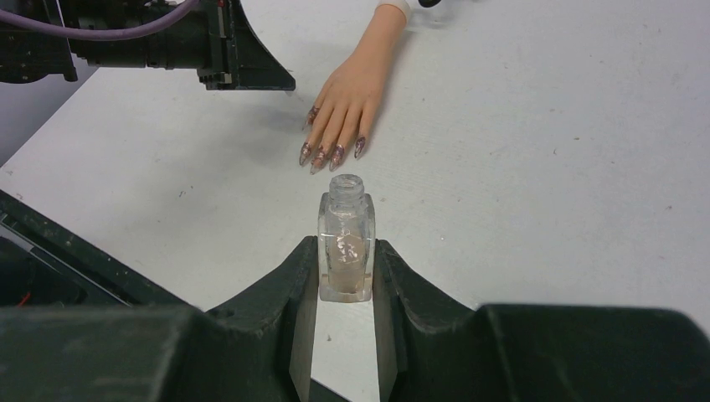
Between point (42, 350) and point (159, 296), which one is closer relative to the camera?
point (42, 350)

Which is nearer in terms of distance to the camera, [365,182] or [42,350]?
[42,350]

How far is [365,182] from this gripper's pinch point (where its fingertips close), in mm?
277

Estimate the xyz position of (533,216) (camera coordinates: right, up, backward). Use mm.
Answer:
(181, -16, -360)

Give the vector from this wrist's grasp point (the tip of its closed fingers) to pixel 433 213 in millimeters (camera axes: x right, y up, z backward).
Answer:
(89, 5, -236)

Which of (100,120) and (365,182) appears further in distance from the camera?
(100,120)

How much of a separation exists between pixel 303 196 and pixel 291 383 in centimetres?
36.1

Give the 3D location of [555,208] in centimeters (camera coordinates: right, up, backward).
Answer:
(20.2, -0.8, -36.0)

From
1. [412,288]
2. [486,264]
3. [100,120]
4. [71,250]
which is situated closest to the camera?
[412,288]

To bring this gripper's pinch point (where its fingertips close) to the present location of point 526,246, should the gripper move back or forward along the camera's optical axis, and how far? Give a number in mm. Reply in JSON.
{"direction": "forward", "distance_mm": 199}

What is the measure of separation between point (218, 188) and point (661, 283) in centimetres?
47.5

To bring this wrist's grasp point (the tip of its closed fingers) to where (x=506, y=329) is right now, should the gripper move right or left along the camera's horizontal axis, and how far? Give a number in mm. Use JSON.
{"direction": "right", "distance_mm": 17}

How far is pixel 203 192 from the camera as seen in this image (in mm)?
470

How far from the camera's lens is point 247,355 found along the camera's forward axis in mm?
47

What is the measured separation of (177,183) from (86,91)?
0.334 m

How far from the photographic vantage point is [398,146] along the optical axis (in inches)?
17.17

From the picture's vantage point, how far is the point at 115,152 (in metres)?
0.546

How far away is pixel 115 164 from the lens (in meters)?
0.534

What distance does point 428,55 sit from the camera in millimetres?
499

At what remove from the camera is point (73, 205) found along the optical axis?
512mm

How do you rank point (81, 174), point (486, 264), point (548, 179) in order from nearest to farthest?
point (486, 264)
point (548, 179)
point (81, 174)

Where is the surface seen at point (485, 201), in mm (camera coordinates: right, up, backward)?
(139, -1, -379)

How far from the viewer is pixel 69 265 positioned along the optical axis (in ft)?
1.528

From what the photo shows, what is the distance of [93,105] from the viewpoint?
617 millimetres

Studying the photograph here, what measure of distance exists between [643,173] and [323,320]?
0.349 m

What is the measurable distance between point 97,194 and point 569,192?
601 mm

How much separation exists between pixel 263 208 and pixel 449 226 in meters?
0.216
